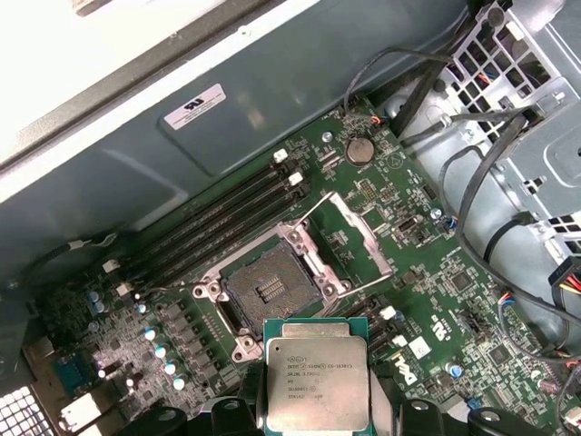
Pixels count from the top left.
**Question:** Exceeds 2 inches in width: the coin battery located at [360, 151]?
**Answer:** no

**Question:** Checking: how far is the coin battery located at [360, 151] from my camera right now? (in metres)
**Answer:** Roughly 0.271 metres.

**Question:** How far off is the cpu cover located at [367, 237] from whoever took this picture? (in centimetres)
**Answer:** 26.8 centimetres or so.

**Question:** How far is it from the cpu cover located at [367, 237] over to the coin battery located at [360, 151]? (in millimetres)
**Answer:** Looks like 65 millimetres.

